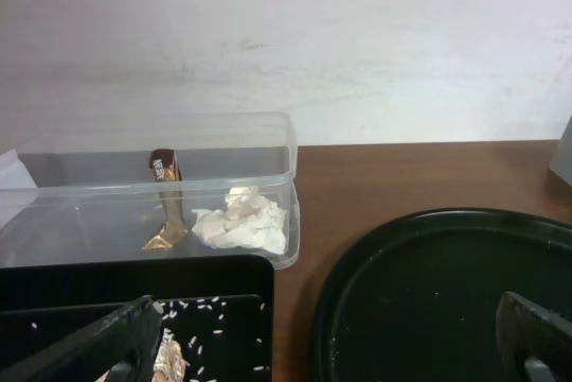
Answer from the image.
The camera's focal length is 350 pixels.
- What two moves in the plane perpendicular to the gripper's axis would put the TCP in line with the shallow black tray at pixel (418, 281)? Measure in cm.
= 8.7 to the right, 15.4 down
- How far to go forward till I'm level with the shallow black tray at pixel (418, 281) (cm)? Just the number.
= 19.3
